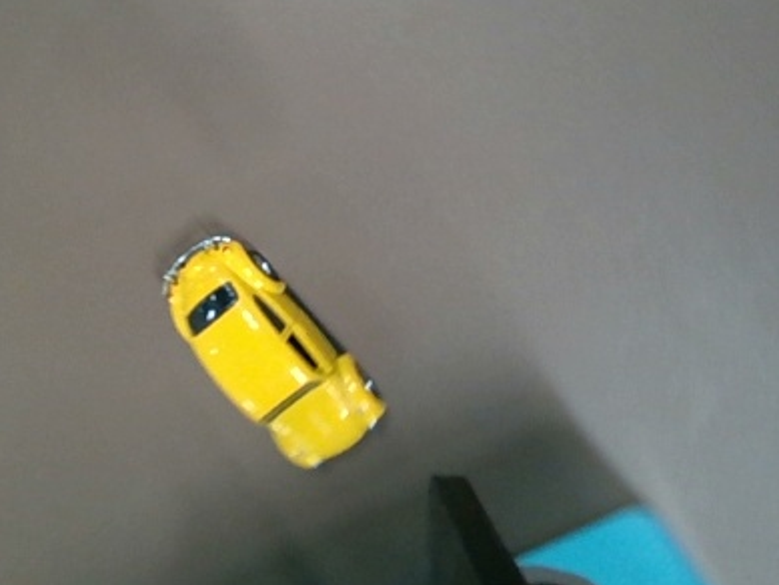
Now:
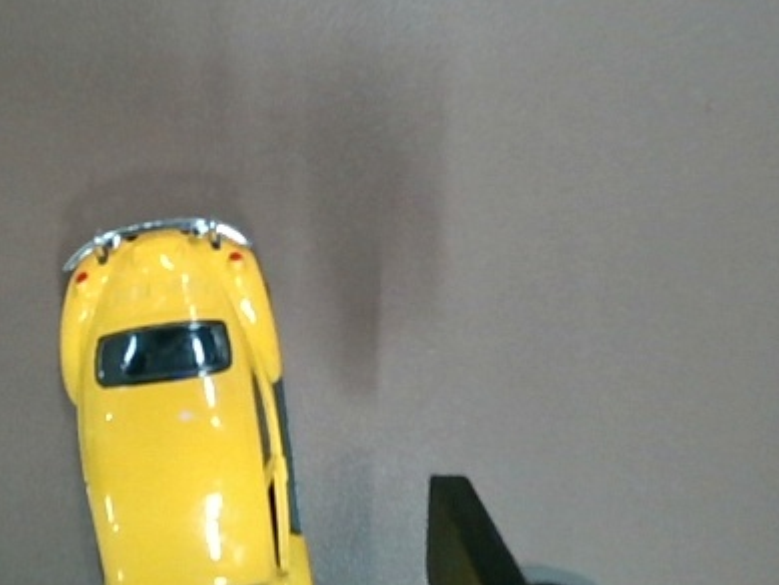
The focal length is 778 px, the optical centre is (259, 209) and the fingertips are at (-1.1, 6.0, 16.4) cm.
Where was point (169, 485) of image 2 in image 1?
[250, 361]
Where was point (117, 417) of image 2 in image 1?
[211, 345]
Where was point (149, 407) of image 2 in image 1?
[220, 334]
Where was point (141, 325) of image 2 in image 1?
[199, 302]
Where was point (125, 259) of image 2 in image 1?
[183, 277]
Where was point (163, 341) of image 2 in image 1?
[210, 303]
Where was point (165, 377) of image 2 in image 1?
[219, 318]
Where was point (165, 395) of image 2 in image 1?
[223, 325]
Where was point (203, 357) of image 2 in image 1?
[229, 301]
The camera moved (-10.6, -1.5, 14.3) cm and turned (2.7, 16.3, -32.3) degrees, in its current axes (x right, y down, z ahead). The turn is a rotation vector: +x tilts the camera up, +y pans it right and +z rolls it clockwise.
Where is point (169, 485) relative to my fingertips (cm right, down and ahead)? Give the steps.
Same point in image 1: (250, 361)
Lens distortion: small
Corrected for the turn = (250, 361) rotated by (-2.7, -16.3, 32.3) degrees = (-66, 314)
Shift in x = -66 - 169 = -235 px
Pixels from centre = -66 - 259 = -325 px
Depth = (focal length * move right - pixels from centre * move ahead) / shift = (778 * (-10.6) - (-325) * 14.3) / (-235) = (-8246.8 - (-4647.5)) / (-235) = -3599.3 / (-235) = 15.3 cm
Right of the camera = (x - centre x) * depth / focal length = (169 - 259) * 15.3 / 778 = -1.8 cm
Down from the camera = (y - centre y) * depth / focal length = (485 - 209) * 15.3 / 778 = 5.4 cm
From the fingertips = (right, down, depth) - fingertips = (-1.8, 5.4, 15.3) - (-1.1, 6.0, 16.4) = (-0.7, -0.6, -1.1) cm
Between the fingers? yes
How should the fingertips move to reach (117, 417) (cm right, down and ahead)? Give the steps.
Same point in image 1: (211, 345)
Lens distortion: small
Corrected for the turn = (211, 345) rotated by (-2.7, -16.3, 32.3) degrees = (-95, 278)
Shift in x = -95 - 117 = -212 px
Pixels from centre = -95 - 259 = -354 px
Depth = (focal length * move right - pixels from centre * move ahead) / shift = (778 * (-10.6) - (-354) * 14.3) / (-212) = (-8246.8 - (-5062.2)) / (-212) = -3184.6 / (-212) = 15.0 cm
Right of the camera = (x - centre x) * depth / focal length = (117 - 259) * 15.0 / 778 = -2.7 cm
Down from the camera = (y - centre y) * depth / focal length = (417 - 209) * 15.0 / 778 = 4.0 cm
From the fingertips = (right, down, depth) - fingertips = (-2.7, 4.0, 15.0) - (-1.1, 6.0, 16.4) = (-1.6, -2.0, -1.4) cm
Between the fingers? no
